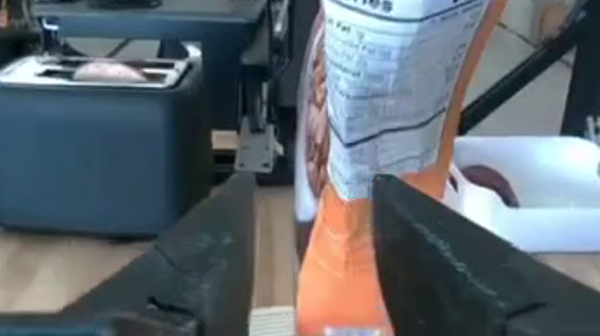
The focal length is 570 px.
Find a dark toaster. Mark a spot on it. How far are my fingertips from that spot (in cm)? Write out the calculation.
Where the fingertips would meet: at (315, 198), depth ≈ 11.0 cm
Dark toaster: at (93, 136), depth ≈ 56.8 cm
Forward = object depth − fingertip depth = 56.8 − 11.0 = 45.8 cm
Right of the fingertips ≈ -18.1 cm
Down from the fingertips ≈ 1.8 cm
Straight-line distance = √(forward² + right² + down²) = √(45.8² + (-18.1)² + 1.8²) = 49.3 cm
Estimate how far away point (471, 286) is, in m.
0.065
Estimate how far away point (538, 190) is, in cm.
67.7
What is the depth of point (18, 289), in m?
0.540
